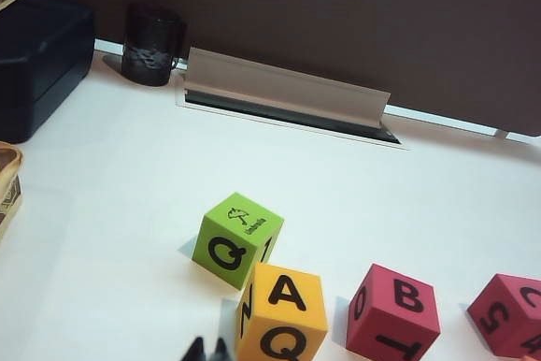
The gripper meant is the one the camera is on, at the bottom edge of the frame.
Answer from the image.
Which is closer to the hand's fingertips, the dark case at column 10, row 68 or the yellow cube?
The yellow cube.
Report fingertip-to-lime-green block range.
Approx. 23.8 centimetres.
